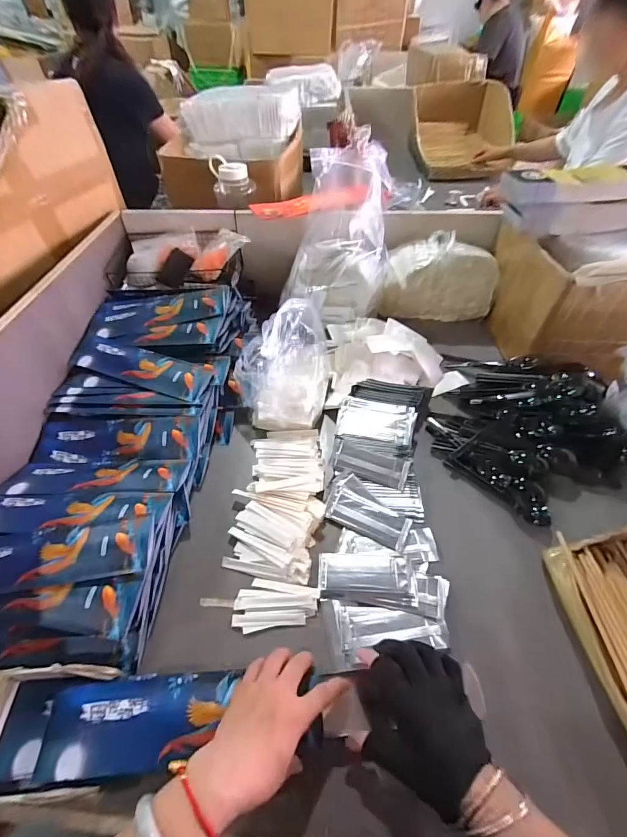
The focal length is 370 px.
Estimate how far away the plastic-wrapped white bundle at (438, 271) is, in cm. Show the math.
Edge pixels: (384, 276), (498, 276)
Actual size ~ 26.4 cm
Size in pixels = 498 - 384 = 114 px
Depth = focal length * actual size / size in pixels = 370 * 26.4 / 114 = 85.7 cm
